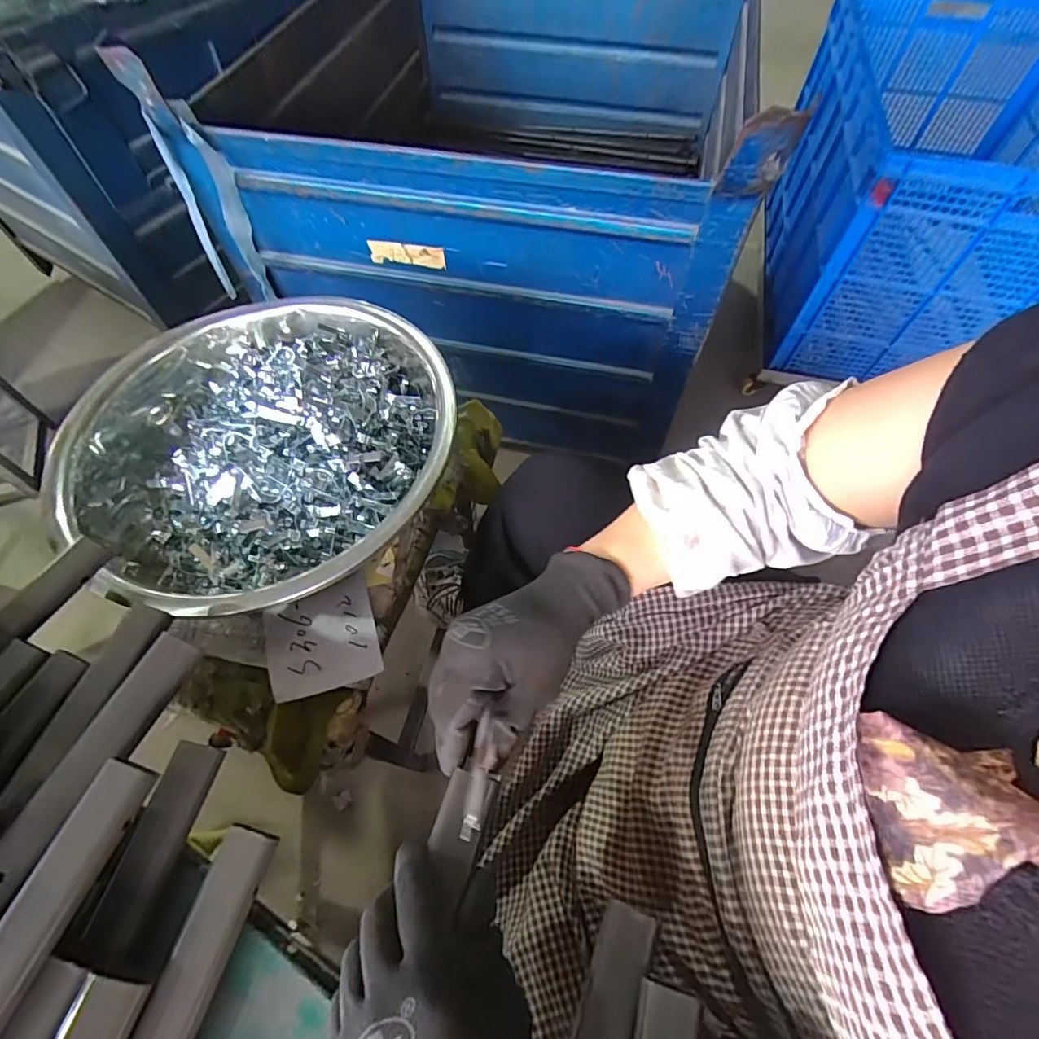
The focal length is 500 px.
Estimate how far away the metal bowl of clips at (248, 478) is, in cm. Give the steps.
Edges: (46, 459), (447, 459)
Real span ≈ 40.6 cm
Span in the image = 447 − 46 = 401 px
Depth = focal length × real span / span in the image = 500 × 40.6 / 401 = 50.6 cm
